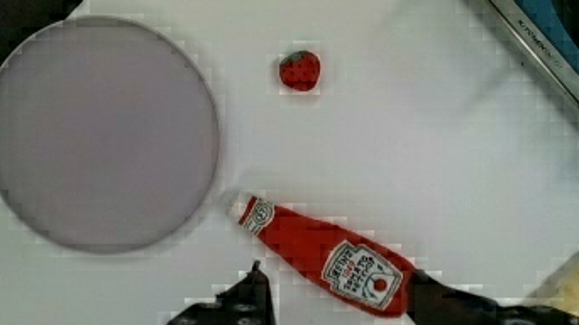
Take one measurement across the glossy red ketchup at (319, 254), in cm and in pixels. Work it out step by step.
Actual span ≈ 5.6 cm
Opposite edges: (308, 277), (334, 226)
Span in pixels = √((334 - 308)² + (277 - 226)²) = 57 px
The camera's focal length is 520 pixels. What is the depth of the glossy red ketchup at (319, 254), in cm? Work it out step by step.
Distance = focal length × actual span / span in pixels = 520 × 5.6 / 57 = 51.1 cm
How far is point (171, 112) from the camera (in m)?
0.51
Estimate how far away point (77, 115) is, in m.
0.50
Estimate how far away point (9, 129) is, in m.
0.49
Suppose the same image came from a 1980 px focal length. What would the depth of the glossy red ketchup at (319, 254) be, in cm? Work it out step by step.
Distance = focal length × actual span / span in pixels = 1980 × 5.6 / 57 = 194.5 cm
